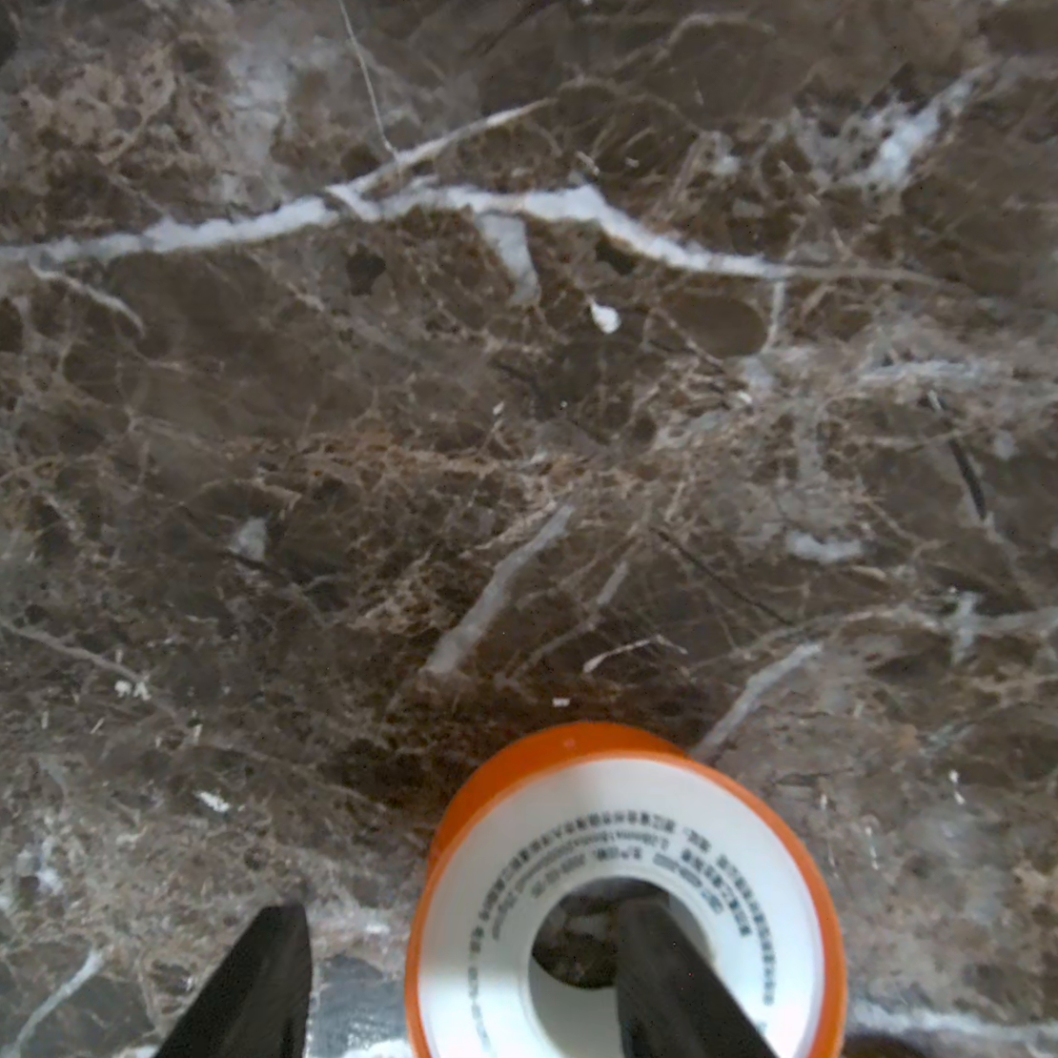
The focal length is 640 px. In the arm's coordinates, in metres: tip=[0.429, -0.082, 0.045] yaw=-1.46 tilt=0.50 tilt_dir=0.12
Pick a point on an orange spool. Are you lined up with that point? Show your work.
Orange spool: at (624, 852)
Going straight down, the gripper lands at: (459, 899)
Gap right in the picture ≈ 0.027 m
Gap up in the picture ≈ 0.007 m
Picture right, in the arm's axes = (cos(yaw), sin(yaw)) = (cos(-1.46), sin(-1.46)) = (0.111, -0.994)
Picture up, in the arm's axes = (-sin(yaw), cos(yaw)) = (0.994, 0.111)
Move = gap right × picture right + gap up × picture up = 0.027 × (0.111, -0.994) + 0.007 × (0.994, 0.111) = (0.010, -0.026) m
Target = tip + move = (0.429, -0.082) + (0.010, -0.026) = (0.439, -0.108) m
Distance to move = √(0.010² + (-0.026)²) = 0.028 m
Lined up (within 0.02 m)? 0.028 ≥ 0.02, so no
